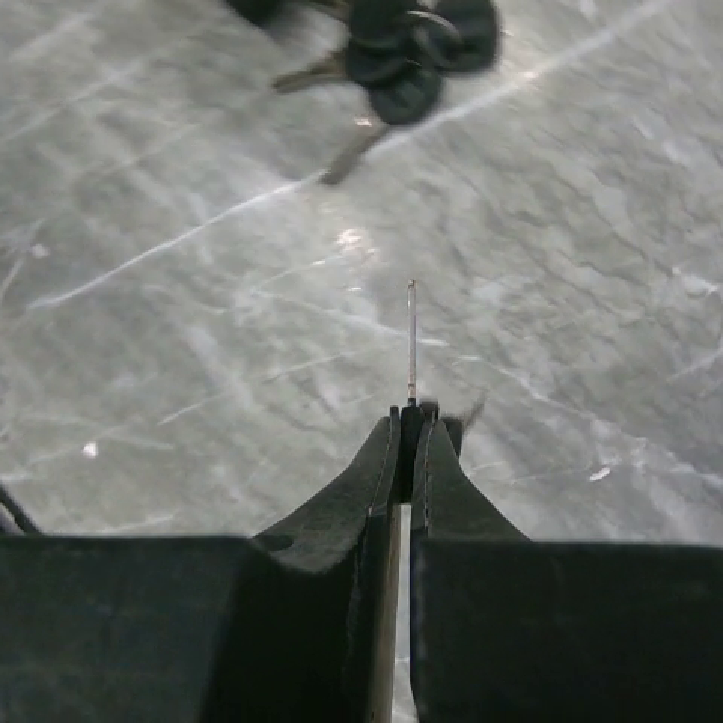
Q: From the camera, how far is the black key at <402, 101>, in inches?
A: 8.8 inches.
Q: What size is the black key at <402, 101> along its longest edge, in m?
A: 0.028 metres.
